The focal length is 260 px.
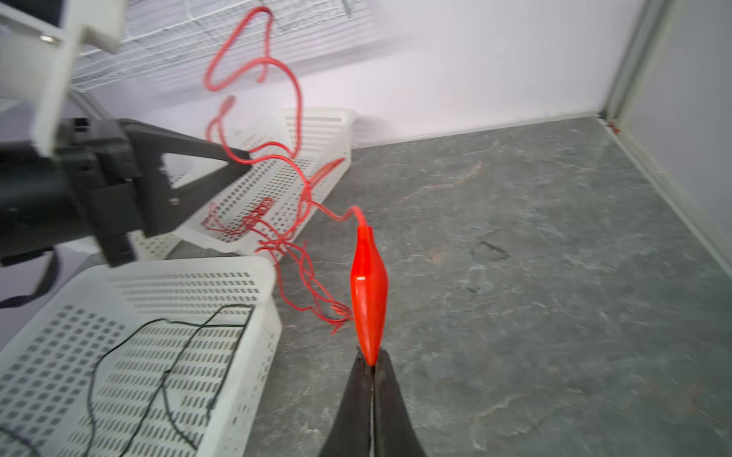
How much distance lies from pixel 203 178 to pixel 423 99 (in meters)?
0.486

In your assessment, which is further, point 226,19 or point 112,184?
point 226,19

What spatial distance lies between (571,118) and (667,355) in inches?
16.87

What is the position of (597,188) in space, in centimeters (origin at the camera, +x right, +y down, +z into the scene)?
(34.3, -4.3, 38.6)

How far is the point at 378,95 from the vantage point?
56.9cm

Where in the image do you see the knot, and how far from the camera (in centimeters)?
(309, 277), 40.7 centimeters

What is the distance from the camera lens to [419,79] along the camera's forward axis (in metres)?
0.537

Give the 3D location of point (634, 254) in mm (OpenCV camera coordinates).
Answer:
(323, 40, 313)

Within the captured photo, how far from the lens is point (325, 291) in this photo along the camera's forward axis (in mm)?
383

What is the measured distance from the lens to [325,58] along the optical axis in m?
0.533

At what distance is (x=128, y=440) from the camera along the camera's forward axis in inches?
12.11

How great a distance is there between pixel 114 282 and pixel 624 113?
0.912 meters

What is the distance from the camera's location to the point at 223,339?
0.364 metres

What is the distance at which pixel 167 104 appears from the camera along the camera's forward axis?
654 mm

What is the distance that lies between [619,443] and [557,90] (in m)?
0.541

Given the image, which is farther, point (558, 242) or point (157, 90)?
point (157, 90)

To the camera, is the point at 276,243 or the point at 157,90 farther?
the point at 157,90

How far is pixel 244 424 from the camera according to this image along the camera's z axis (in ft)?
0.871

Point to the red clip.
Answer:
(369, 285)
